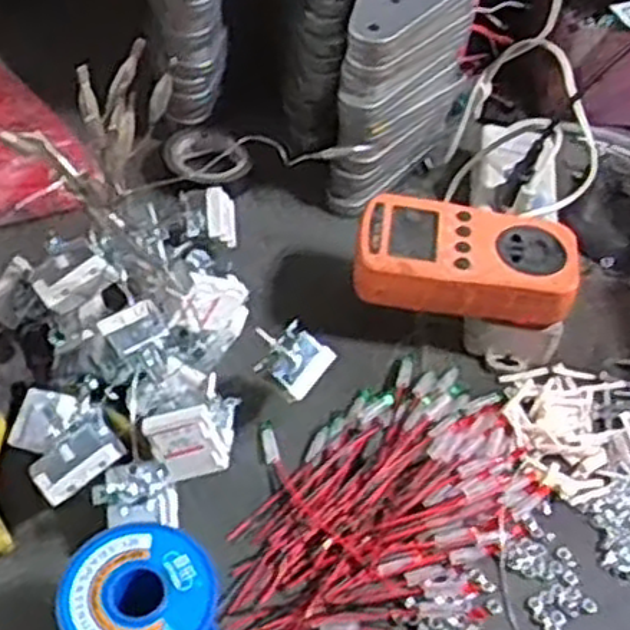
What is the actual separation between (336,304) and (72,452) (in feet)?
0.67

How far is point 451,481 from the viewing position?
497mm

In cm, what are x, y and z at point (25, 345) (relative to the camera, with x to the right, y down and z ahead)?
(-16.2, 1.7, 52.7)

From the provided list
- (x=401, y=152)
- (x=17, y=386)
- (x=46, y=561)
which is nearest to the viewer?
(x=46, y=561)

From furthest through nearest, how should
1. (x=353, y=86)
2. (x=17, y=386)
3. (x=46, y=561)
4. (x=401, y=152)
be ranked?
1. (x=401, y=152)
2. (x=353, y=86)
3. (x=17, y=386)
4. (x=46, y=561)

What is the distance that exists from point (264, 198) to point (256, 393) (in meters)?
0.16

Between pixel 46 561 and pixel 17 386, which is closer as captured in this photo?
pixel 46 561

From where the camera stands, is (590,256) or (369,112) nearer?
(369,112)

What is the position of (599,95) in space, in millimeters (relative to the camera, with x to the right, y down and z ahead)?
(234, -181, 748)

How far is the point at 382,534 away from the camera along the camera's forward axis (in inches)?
18.39

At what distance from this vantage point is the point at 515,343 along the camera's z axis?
1.812 feet

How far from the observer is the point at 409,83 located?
1.950ft

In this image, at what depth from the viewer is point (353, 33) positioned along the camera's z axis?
0.55m

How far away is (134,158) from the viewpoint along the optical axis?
65.4 cm

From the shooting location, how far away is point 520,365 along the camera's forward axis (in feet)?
1.83

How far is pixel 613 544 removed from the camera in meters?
0.49

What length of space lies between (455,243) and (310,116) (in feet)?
0.59

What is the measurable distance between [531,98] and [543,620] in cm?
44.2

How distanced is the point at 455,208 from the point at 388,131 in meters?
0.09

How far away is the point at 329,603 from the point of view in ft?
1.48

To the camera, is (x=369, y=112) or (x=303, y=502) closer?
(x=303, y=502)

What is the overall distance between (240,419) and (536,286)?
185mm

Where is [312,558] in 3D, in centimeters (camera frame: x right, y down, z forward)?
(-0.1, 12.1, 46.2)
